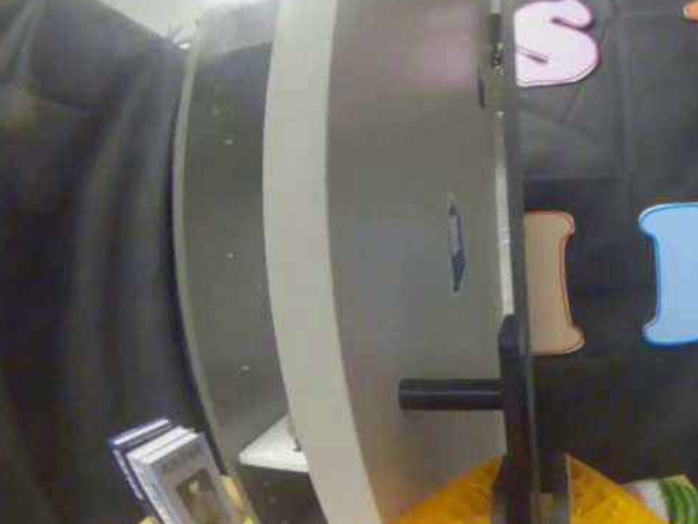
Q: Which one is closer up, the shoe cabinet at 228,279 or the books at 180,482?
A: the shoe cabinet
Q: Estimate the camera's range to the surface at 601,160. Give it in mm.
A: 761 millimeters
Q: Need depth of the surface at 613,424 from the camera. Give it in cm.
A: 79.7 centimeters
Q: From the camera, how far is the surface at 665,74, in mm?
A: 690 millimeters
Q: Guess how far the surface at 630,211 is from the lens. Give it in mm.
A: 750 millimeters
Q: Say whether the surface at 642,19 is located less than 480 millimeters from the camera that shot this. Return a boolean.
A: false
